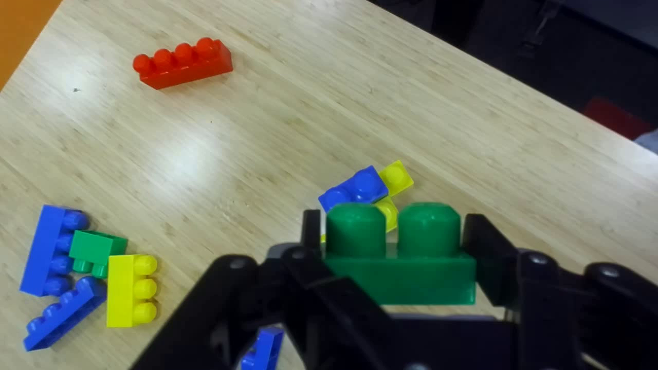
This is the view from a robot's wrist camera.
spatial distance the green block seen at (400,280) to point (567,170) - 16 in
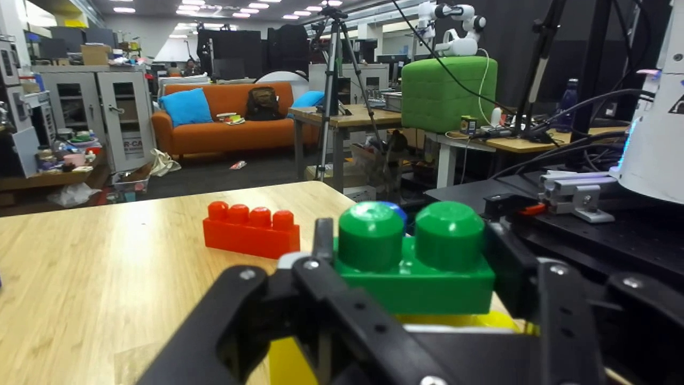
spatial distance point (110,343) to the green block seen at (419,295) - 13 in
